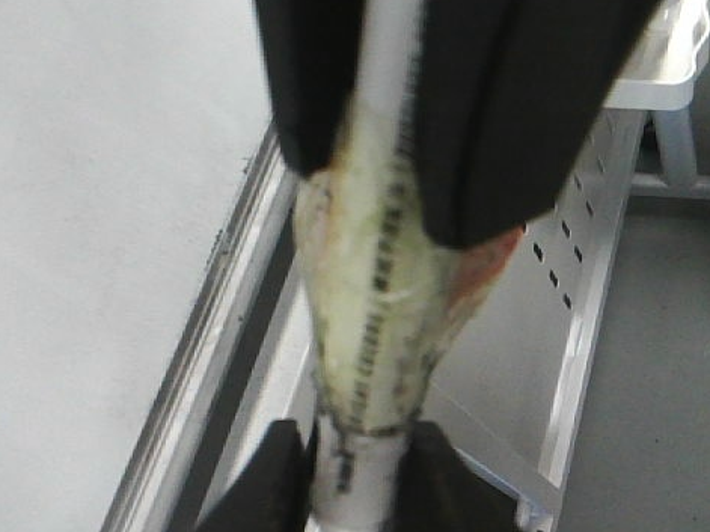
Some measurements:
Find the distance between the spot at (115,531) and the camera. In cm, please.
19.3
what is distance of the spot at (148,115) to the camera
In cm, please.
18.6
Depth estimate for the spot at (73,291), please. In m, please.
0.173
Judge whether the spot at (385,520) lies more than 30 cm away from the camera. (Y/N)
N
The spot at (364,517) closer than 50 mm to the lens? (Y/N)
N
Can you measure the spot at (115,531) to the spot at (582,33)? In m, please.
0.175
